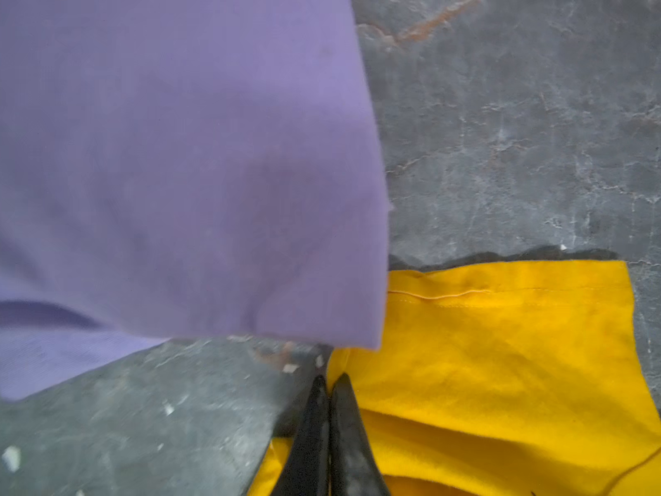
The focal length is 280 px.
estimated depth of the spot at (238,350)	130 mm.
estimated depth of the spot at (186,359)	129 mm.
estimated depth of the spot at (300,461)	65 mm.
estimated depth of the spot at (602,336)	132 mm.
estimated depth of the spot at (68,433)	128 mm.
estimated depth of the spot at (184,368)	129 mm.
